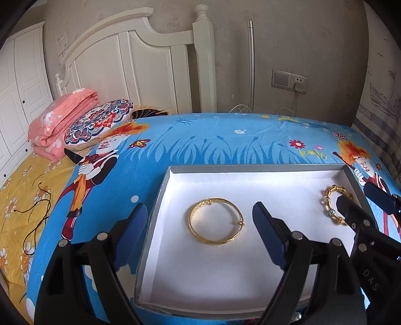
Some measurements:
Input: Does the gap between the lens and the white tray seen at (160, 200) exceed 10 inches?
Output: no
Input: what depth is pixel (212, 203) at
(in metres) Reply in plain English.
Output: The estimated depth of pixel (212, 203) from the camera is 0.182 metres.
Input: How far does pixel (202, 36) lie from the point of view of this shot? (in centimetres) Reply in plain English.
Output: The range from the camera to pixel (202, 36) is 47.3 centimetres.
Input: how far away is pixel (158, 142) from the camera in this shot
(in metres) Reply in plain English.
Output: The estimated depth of pixel (158, 142) from the camera is 0.301 metres.
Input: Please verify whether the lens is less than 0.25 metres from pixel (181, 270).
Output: yes
